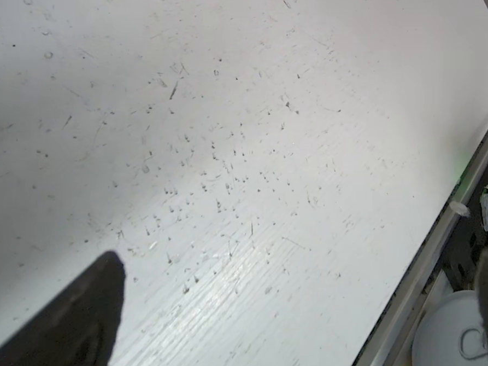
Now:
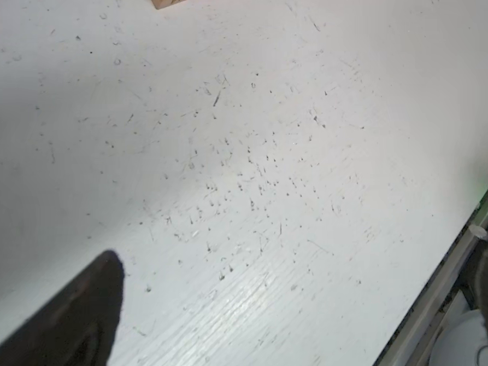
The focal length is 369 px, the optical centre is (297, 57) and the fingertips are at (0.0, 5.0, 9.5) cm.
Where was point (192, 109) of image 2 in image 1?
[144, 105]
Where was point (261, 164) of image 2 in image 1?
[228, 160]
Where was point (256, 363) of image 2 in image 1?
out of view
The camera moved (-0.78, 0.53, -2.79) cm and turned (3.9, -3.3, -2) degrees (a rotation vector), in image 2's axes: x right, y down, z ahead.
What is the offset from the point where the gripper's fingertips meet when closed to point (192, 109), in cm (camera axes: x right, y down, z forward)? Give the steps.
Match in image 1: (144, 105)
Lens distortion: small
Corrected for the turn = (144, 105) rotated by (-3.9, 3.3, 2) degrees = (165, 124)
Shift in x = 165 - 192 = -27 px
Pixels from centre = 165 - 297 = -132 px
Depth = (focal length * move right - pixels from centre * move ahead) / shift = (369 * (-0.78) - (-132) * (-2.79)) / (-27) = (-287.82 - 368.28) / (-27) = -656.1 / (-27) = 24.3 cm
Right of the camera: about -7.0 cm
Down from the camera: about 3.2 cm
Offset = (right, down, depth) - fingertips = (-7.0, 3.2, 24.3) - (0.0, 5.0, 9.5) = (-7.0, -1.8, 14.8) cm
If I closed now, would that point be between the fingertips? no
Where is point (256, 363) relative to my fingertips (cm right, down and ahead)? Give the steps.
Match in image 1: out of view, so can't triangulate
Estimated depth: about 21.8 cm
Right of the camera: about -2.4 cm
Down from the camera: about 17.0 cm
Offset = (right, down, depth) - fingertips = (-2.4, 17.0, 21.8) - (0.0, 5.0, 9.5) = (-2.4, 12.0, 12.3) cm
If I closed now, would that point be between the fingertips? no
